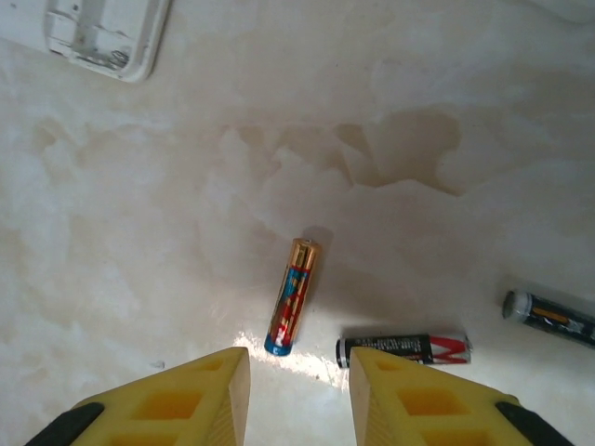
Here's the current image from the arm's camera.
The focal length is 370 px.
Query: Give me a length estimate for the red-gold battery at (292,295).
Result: approx. 0.043 meters
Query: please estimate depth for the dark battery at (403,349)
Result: approx. 0.119 meters
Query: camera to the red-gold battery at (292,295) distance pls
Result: approx. 0.127 meters
